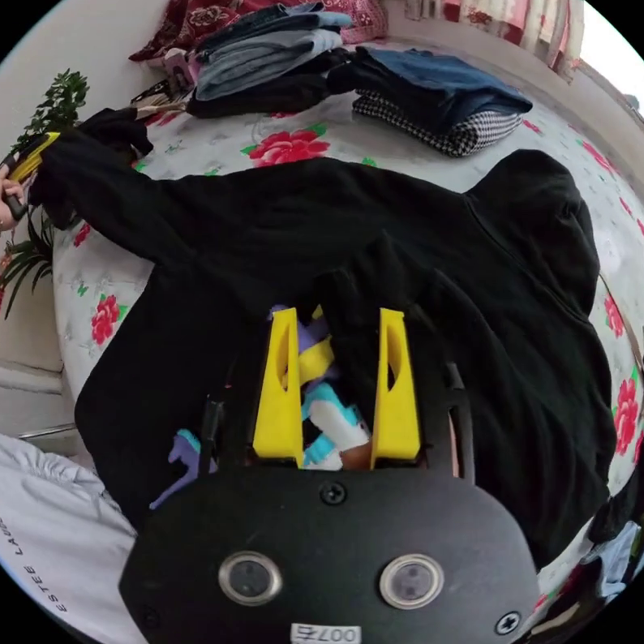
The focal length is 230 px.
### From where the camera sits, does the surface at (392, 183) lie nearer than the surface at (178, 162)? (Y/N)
Y

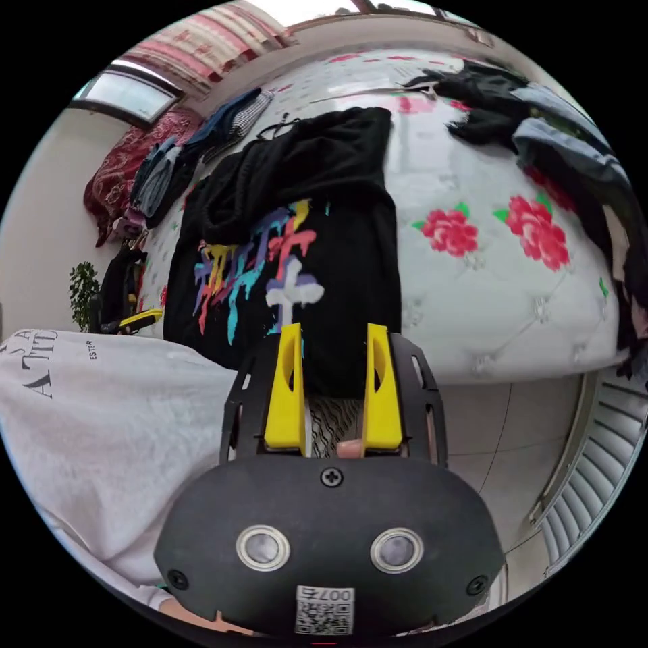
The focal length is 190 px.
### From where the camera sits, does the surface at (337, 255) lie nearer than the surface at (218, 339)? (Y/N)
Y

